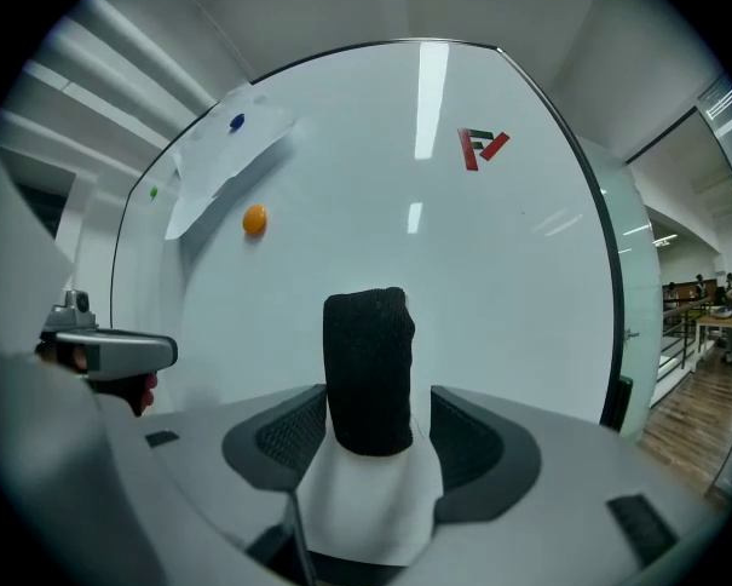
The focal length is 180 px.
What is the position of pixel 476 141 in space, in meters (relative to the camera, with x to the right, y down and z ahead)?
(0.105, -0.148, 0.130)

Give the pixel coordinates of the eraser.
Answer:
[372, 371]

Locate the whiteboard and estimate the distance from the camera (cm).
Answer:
[493, 262], 12.3 cm

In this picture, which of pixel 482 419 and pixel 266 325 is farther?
pixel 266 325

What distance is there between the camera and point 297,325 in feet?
0.489

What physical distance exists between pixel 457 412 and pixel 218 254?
0.826 ft

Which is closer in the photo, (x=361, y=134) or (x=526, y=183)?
(x=526, y=183)

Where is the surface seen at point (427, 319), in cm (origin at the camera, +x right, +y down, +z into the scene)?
(4.5, 1.9, 13.0)

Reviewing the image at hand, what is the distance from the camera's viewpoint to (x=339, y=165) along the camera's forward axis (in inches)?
6.04

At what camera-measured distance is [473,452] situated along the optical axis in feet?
0.152

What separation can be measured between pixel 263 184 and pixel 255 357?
18.1 centimetres

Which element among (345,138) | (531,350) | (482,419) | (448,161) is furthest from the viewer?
(345,138)

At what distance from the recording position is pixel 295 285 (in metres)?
0.152

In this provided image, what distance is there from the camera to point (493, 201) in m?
0.125

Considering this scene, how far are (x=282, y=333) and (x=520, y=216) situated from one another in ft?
0.754

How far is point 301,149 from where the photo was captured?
0.540 ft

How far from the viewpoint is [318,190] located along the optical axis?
155 mm

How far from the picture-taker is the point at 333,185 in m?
0.153

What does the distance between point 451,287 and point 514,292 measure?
0.053 metres
